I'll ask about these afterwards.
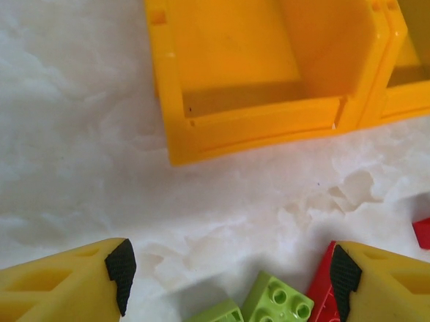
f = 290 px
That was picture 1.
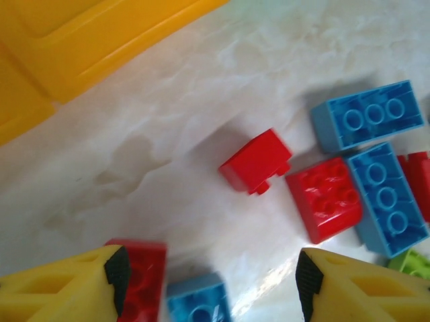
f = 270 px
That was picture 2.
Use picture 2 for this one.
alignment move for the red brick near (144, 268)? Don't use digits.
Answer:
Three centimetres left, then three centimetres down
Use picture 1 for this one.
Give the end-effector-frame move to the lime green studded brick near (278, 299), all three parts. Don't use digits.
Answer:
Three centimetres right, then eight centimetres down, then four centimetres forward
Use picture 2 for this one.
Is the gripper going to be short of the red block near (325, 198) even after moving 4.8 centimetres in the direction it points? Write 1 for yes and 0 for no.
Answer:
1
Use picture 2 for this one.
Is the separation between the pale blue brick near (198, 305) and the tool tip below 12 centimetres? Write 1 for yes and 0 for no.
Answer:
1
